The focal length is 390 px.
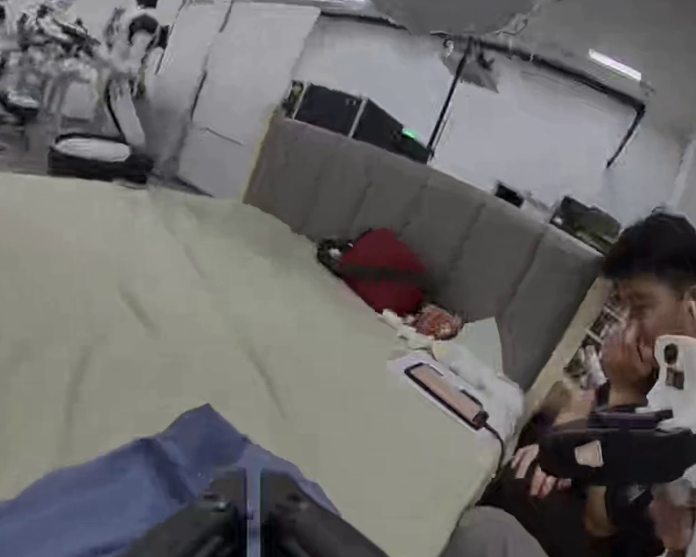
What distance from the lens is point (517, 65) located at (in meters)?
5.881

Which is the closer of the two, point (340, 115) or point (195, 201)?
point (195, 201)

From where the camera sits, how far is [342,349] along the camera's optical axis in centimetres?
64.0

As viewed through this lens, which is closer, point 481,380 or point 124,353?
point 124,353

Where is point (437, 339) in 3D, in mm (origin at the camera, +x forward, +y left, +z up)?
(846, -198, -129)

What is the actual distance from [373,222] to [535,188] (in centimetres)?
598.3

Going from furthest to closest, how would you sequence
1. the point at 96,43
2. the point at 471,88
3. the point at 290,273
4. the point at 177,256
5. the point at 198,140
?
the point at 471,88
the point at 198,140
the point at 96,43
the point at 290,273
the point at 177,256

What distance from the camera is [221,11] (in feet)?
9.663

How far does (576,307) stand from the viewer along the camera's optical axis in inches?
32.31

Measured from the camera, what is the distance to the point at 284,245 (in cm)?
103.8

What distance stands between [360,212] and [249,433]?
32.74 inches

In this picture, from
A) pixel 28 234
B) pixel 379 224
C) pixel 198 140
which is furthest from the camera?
pixel 198 140

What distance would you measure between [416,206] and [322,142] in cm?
38.2

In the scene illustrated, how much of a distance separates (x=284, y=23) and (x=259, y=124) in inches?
33.61

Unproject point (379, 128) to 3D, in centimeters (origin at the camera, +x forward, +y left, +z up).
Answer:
(455.1, -43.2, 178.8)

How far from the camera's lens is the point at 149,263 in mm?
597

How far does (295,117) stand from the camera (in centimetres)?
460.0

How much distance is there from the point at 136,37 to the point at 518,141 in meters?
5.937

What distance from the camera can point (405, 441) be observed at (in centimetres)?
48.6

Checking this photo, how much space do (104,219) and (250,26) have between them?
289.9 cm

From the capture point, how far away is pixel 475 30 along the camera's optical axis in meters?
1.202

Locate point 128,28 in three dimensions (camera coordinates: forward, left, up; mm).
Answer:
(1853, 1247, 1602)
